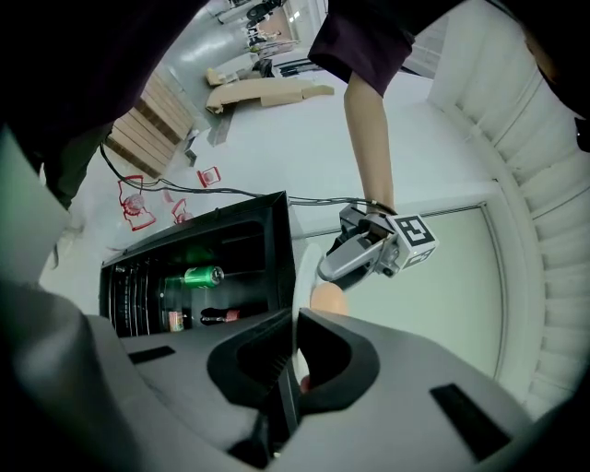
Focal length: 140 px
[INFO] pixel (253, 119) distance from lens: 116.7 cm
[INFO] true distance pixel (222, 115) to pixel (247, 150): 115.0 cm
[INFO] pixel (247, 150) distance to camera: 101.3 cm
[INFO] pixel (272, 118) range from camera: 109.4 cm
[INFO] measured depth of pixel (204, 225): 19.7 cm
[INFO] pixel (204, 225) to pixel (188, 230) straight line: 4.0 cm
